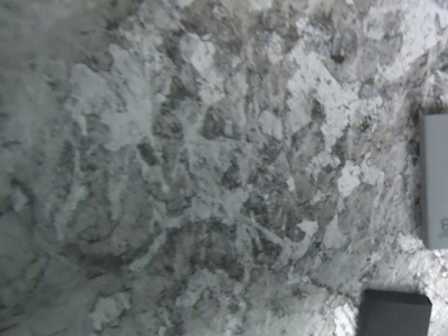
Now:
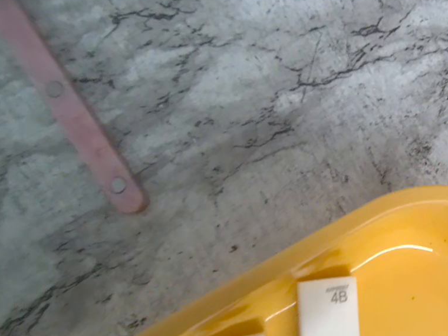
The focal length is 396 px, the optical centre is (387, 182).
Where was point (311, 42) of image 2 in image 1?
out of view
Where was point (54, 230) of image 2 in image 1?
out of view
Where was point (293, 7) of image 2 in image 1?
out of view
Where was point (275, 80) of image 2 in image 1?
out of view
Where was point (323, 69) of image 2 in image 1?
out of view
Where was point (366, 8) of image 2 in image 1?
out of view
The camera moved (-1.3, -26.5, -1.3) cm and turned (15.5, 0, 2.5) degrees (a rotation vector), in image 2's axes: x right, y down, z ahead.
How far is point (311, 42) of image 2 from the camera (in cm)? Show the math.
Match in image 1: out of view, so can't triangulate
Depth ≈ 18.2 cm
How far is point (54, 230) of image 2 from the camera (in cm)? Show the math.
Match in image 1: out of view, so can't triangulate
Depth ≈ 15.9 cm
